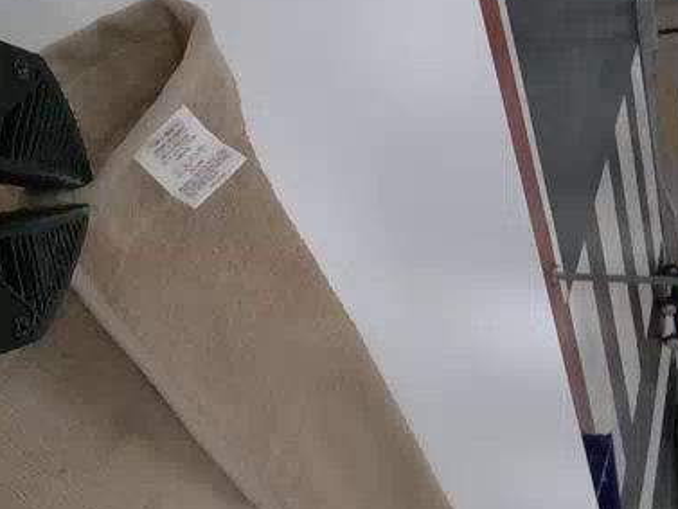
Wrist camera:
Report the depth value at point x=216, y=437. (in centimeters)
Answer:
Approx. 30.2 cm
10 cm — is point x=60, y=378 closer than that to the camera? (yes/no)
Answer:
No
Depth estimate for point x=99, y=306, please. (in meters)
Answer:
Approx. 0.249 m
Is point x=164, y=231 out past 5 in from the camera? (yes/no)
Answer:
Yes
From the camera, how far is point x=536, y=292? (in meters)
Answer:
Approx. 0.733 m
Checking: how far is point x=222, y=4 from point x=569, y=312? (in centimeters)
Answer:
Approx. 408.8 cm
